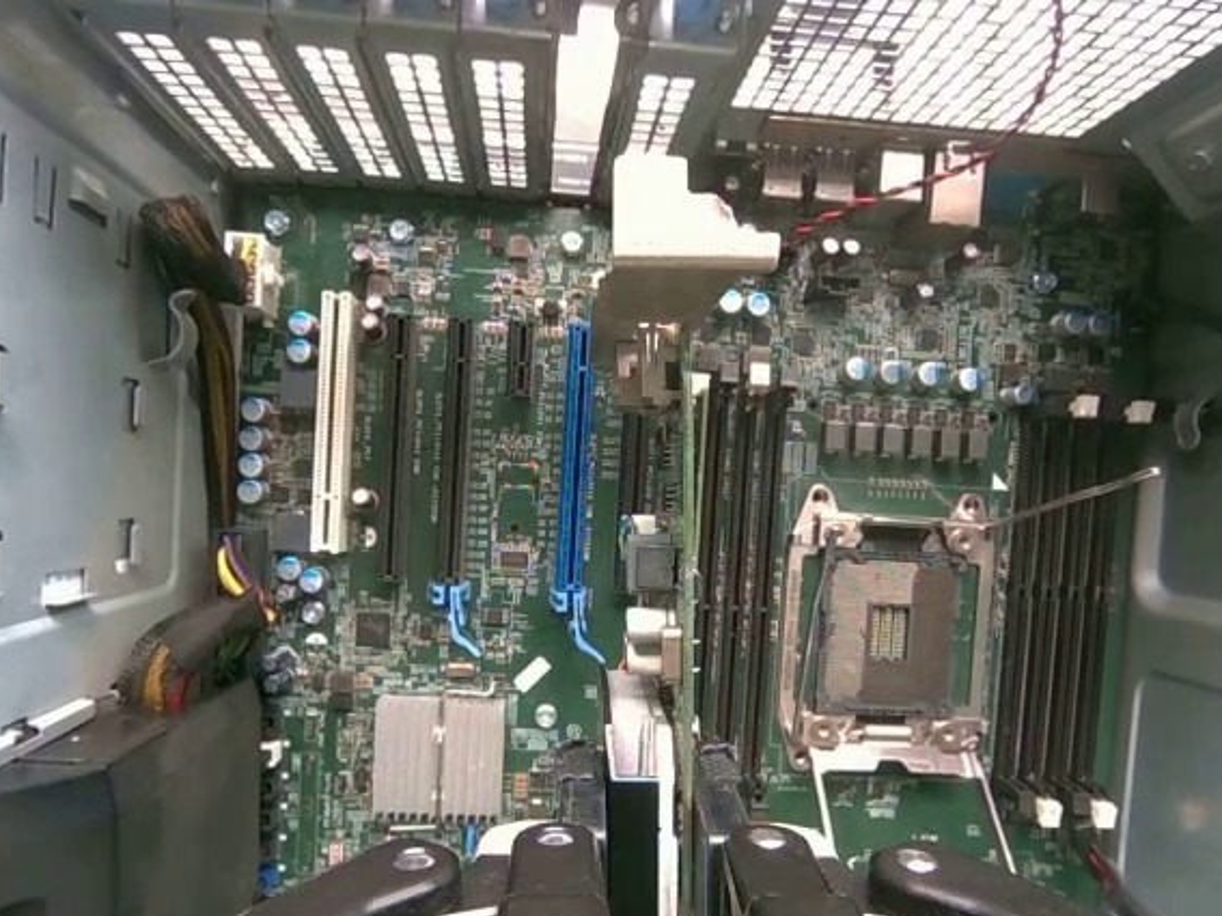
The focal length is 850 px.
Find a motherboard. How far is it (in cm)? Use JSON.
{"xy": [518, 526], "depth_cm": 29.4}
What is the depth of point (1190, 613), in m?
0.286
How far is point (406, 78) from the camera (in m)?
0.207
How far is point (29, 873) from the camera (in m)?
0.167
